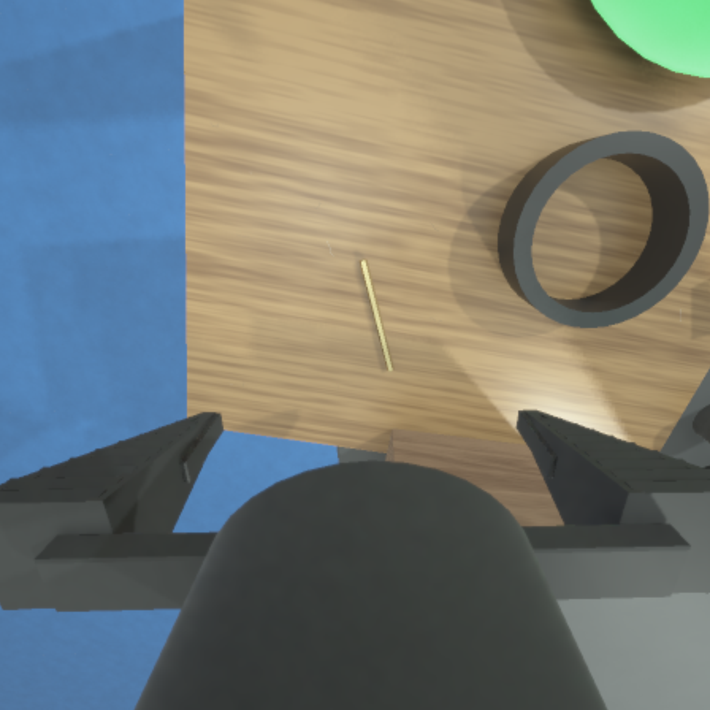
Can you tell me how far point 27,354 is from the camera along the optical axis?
1278mm

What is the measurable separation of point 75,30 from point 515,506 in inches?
53.69

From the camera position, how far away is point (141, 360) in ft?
4.146

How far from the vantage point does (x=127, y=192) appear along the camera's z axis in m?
1.013

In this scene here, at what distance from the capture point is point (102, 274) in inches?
44.56

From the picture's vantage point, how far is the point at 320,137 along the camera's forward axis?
0.535 feet

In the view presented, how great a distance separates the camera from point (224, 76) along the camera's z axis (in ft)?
0.508

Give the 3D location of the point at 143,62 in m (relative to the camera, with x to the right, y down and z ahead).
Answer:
(-0.541, -0.763, 0.864)

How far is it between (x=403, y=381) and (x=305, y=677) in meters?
0.192

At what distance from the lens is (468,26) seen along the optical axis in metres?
0.138

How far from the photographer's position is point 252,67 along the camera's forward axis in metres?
0.152

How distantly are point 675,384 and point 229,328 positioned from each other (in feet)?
0.948

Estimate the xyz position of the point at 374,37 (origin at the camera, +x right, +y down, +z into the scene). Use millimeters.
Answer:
(10, -146, 143)

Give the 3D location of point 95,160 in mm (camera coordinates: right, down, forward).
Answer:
(-722, -557, 980)

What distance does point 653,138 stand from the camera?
0.133 m
